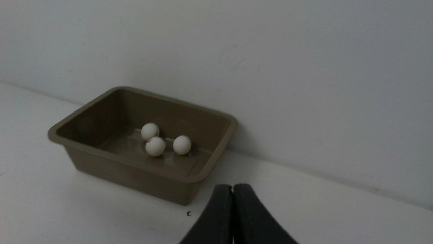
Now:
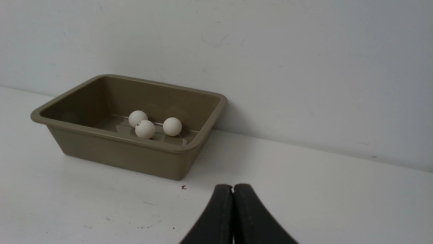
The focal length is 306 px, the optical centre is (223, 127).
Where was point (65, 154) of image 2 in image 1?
[77, 170]
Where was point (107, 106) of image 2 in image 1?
[120, 118]
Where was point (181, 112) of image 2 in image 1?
[192, 129]
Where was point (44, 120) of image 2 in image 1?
[60, 140]
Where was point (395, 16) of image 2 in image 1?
[413, 63]
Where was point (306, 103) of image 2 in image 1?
[315, 133]
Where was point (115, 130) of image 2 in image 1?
[126, 145]
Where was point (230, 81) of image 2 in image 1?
[242, 105]
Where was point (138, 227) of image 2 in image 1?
out of view
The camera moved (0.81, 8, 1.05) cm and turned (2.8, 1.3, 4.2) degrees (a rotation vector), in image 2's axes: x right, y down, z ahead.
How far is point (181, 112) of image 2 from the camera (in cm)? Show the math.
In image 1: (192, 129)
Lens distortion: small
Without the rotation = (192, 129) rotated by (-2.8, -1.3, -4.2) degrees = (186, 147)
Disparity in y = 147 - 112 = 35 px
Pixels from centre = 147 - 127 = 20 px
Depth = (focal length · move down - pixels from centre · move ahead) / disparity = (306 · 8 - 20 · 1.05) / 35 = (2448 - 21) / 35 = 2427 / 35 = 69.3 cm
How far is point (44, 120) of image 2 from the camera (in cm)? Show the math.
In image 1: (60, 140)
Lens distortion: small
Without the rotation = (60, 140) rotated by (-2.8, -1.3, -4.2) degrees = (52, 168)
Disparity in y = 168 - 120 = 48 px
Pixels from centre = 168 - 127 = 41 px
Depth = (focal length · move down - pixels from centre · move ahead) / disparity = (306 · 8 - 41 · 1.05) / 48 = (2448 - 43.05) / 48 = 2404.95 / 48 = 50.1 cm
